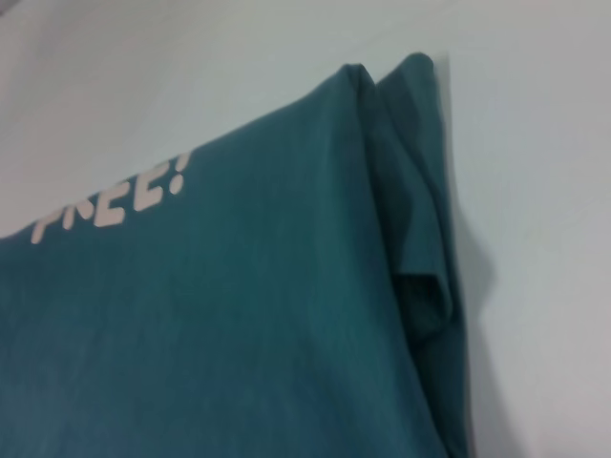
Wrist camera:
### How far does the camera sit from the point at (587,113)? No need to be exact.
As far as I can tell, the point at (587,113) is 25 centimetres from the camera.

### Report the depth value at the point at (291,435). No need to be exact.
The distance between the camera and the point at (291,435) comes out to 24 centimetres.

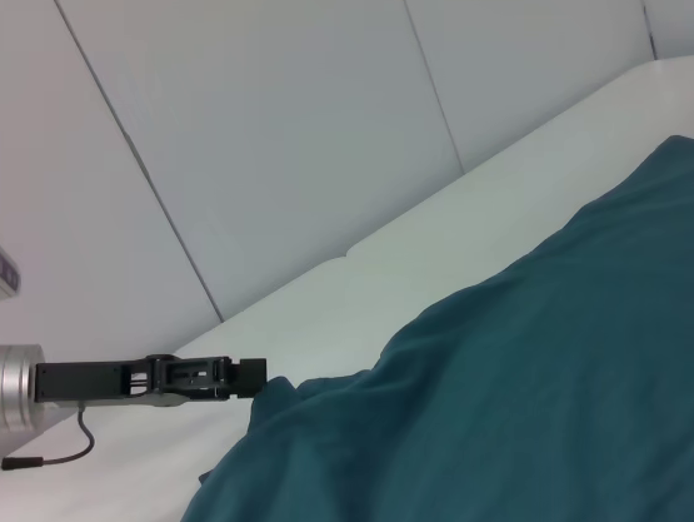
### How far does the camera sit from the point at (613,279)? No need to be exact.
As far as I can tell, the point at (613,279) is 58 centimetres from the camera.

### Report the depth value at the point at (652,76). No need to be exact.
The distance between the camera and the point at (652,76) comes out to 105 centimetres.

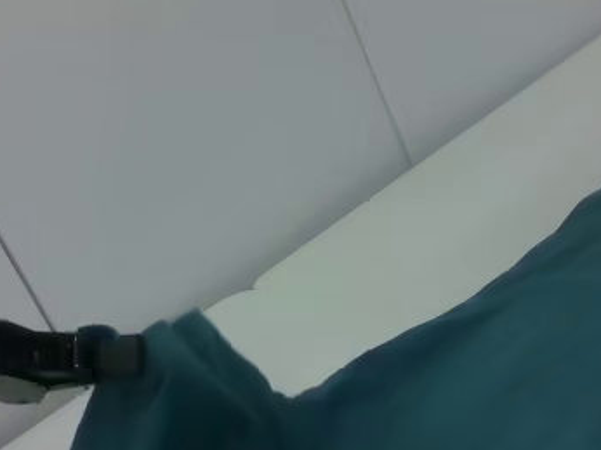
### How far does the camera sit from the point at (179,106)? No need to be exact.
As far as I can tell, the point at (179,106) is 90 centimetres from the camera.

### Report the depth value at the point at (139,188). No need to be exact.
The distance between the camera and the point at (139,188) comes out to 88 centimetres.

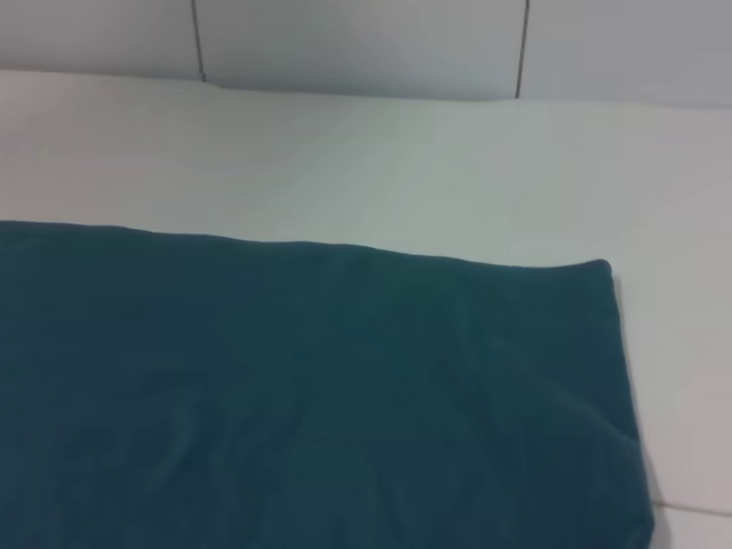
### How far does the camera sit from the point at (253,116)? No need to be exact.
As far as I can tell, the point at (253,116) is 77 centimetres from the camera.

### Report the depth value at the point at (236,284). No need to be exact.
The distance between the camera and the point at (236,284) comes out to 45 centimetres.

